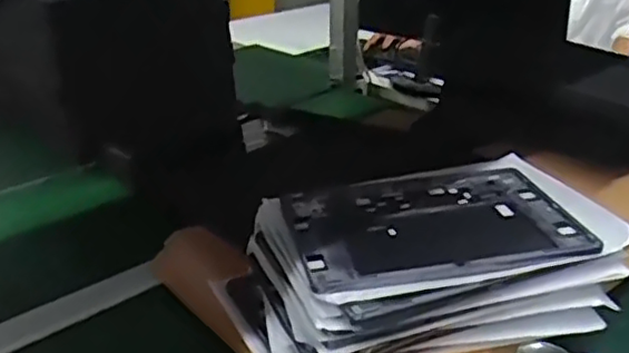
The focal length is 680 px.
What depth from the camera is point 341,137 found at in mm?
1010

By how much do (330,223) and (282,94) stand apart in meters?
0.984

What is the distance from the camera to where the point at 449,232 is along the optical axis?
61.5 centimetres

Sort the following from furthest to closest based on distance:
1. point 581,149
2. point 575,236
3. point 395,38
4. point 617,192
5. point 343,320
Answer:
point 395,38 > point 581,149 > point 617,192 > point 575,236 > point 343,320

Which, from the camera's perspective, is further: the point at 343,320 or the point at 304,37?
the point at 304,37

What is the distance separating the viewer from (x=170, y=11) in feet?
3.417

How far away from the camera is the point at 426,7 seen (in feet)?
4.339

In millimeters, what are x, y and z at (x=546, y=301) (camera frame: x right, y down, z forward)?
(195, 105, 569)

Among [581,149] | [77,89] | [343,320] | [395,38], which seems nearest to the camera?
[343,320]

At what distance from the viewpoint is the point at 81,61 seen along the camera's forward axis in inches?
39.59

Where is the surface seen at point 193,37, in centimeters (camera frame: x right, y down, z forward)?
(-19.1, -21.9, 106.8)

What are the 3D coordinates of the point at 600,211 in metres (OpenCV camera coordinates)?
(0.259, 0.031, 0.612)

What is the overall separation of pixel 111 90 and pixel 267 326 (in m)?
0.579

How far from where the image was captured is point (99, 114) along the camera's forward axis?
1.035 metres

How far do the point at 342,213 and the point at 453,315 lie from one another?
0.492 feet

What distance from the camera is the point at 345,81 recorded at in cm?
138.0

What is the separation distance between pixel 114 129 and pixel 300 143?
288mm

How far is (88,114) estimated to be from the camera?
40.43 inches

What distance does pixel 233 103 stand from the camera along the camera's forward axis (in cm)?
113.6

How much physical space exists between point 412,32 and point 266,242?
911 mm

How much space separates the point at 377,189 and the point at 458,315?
0.175m

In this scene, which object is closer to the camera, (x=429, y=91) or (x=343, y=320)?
(x=343, y=320)

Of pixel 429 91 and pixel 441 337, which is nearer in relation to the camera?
pixel 441 337
